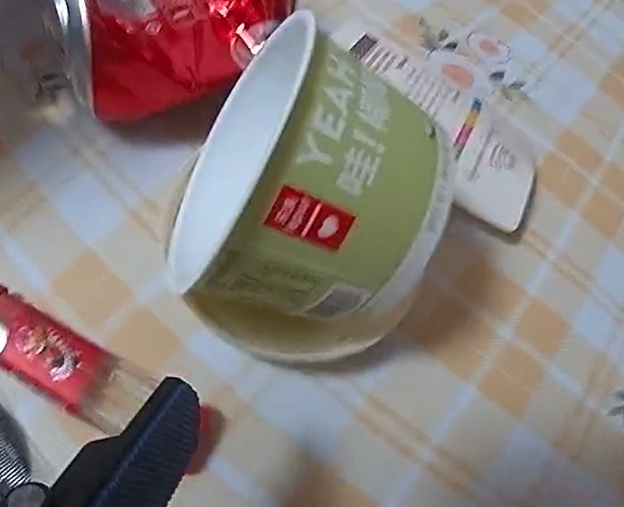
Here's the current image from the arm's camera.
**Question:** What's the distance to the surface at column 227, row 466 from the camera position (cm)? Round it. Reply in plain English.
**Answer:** The distance between the lens and the surface at column 227, row 466 is 16 centimeters.

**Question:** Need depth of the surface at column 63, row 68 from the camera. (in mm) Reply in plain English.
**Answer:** Looking through the camera, the surface at column 63, row 68 is about 222 millimeters away.

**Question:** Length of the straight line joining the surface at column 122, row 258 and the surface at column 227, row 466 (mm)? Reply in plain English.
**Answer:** As the crow flies, the surface at column 122, row 258 to the surface at column 227, row 466 is 79 millimeters.

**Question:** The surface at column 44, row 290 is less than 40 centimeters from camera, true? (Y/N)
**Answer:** Y

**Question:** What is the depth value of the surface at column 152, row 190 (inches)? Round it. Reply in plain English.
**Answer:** The z-distance from the camera to the surface at column 152, row 190 is 8 inches.

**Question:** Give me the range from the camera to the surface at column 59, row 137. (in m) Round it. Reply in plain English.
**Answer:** Along the camera's viewing axis, the surface at column 59, row 137 is 0.21 meters out.

